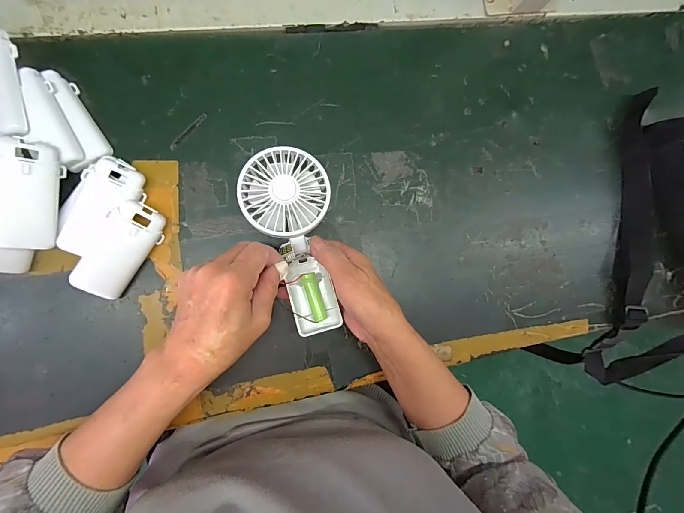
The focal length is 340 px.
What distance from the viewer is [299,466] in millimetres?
264

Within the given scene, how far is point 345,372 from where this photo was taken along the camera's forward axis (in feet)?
1.216

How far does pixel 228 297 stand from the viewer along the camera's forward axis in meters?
0.251

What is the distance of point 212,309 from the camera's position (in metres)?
0.252

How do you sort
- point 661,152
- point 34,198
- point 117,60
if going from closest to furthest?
point 34,198
point 117,60
point 661,152

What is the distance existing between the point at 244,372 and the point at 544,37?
0.539 metres

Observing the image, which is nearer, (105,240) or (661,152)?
(105,240)

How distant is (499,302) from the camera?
402mm

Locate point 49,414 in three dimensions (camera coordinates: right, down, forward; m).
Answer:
(-0.280, 0.151, 0.323)

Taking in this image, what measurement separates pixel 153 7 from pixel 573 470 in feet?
5.360

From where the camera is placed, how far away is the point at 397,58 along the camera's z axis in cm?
39.2

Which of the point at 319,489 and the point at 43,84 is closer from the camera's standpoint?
the point at 319,489

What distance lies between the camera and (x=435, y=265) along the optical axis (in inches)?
15.52

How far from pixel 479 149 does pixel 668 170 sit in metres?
0.234

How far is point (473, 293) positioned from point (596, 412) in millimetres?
1124

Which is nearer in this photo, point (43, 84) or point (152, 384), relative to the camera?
point (152, 384)

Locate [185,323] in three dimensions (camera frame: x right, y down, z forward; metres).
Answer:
(-0.119, 0.051, 0.256)

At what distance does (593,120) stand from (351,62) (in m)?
0.322

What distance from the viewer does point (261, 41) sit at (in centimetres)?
36.5

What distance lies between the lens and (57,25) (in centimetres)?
32.8

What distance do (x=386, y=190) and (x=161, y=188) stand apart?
240 mm

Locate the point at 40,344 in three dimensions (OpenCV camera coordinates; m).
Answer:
(-0.289, 0.084, 0.323)

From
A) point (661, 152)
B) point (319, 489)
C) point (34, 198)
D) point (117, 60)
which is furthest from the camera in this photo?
point (661, 152)
